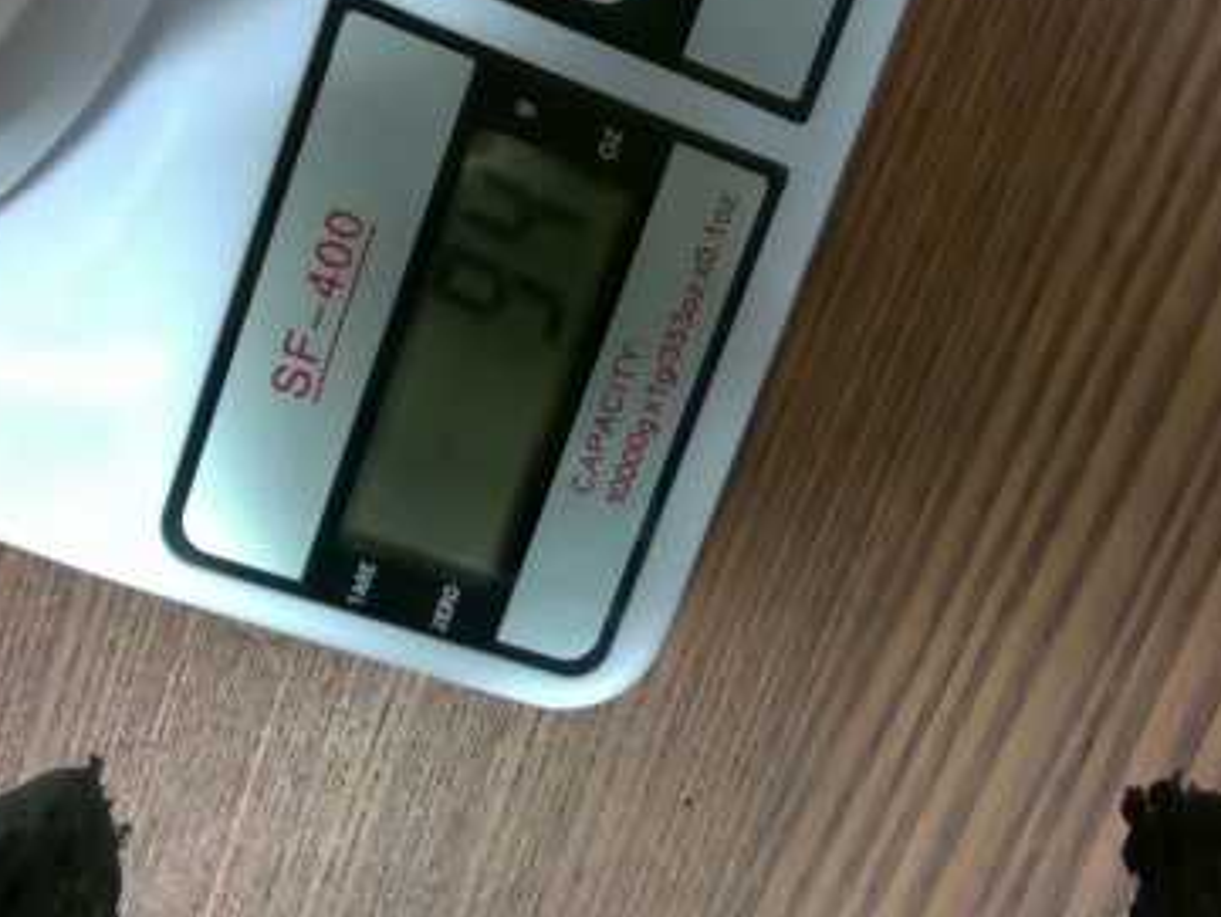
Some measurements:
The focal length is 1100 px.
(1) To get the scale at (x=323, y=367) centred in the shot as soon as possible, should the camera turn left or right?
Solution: Left
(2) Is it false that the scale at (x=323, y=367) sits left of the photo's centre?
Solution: No
